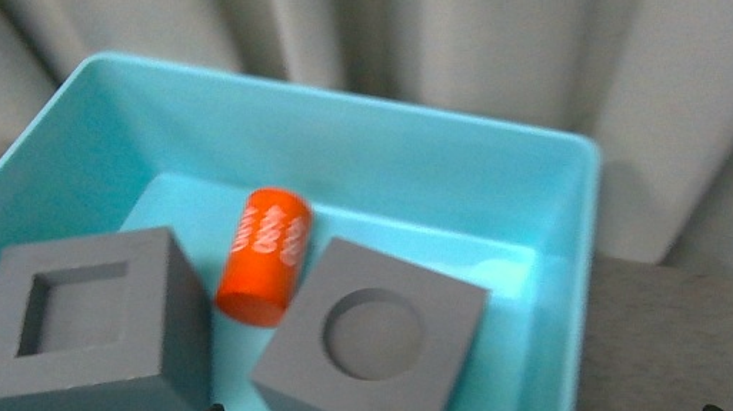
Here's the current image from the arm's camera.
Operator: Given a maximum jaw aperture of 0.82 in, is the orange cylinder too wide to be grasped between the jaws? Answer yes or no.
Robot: yes
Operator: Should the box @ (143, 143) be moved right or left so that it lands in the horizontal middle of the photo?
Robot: right
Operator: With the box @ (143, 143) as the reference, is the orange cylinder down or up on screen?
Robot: down
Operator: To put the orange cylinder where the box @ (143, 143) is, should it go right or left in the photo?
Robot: left
